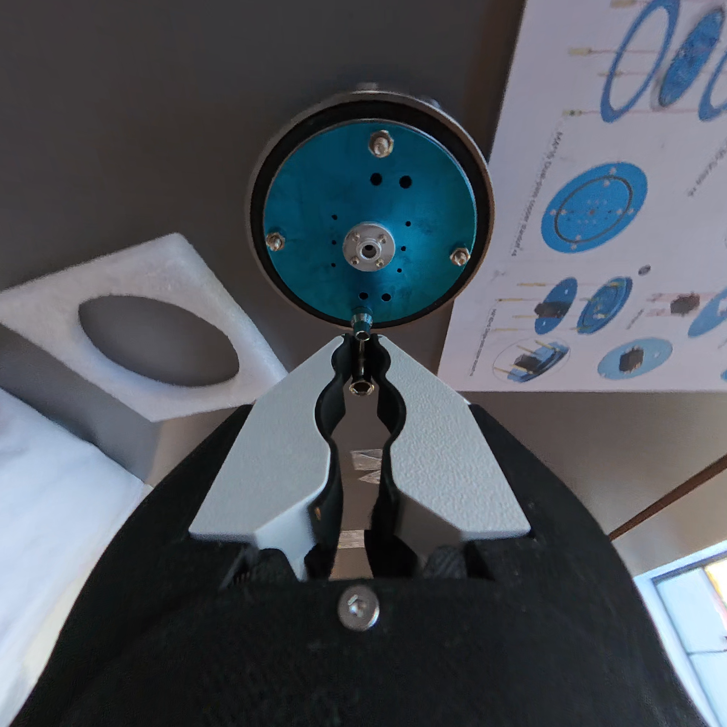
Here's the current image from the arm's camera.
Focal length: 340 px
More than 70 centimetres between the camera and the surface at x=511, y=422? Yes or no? No
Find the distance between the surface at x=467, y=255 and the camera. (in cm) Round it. 13 centimetres
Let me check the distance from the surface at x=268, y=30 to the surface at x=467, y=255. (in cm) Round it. 10 centimetres
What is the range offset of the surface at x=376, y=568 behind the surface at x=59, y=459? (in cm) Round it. 15 centimetres
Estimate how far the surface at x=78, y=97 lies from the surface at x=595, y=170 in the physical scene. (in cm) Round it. 19 centimetres
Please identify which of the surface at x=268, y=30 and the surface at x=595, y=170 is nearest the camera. The surface at x=268, y=30
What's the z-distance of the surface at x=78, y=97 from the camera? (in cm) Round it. 12 centimetres
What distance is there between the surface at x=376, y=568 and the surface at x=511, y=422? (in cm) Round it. 28 centimetres
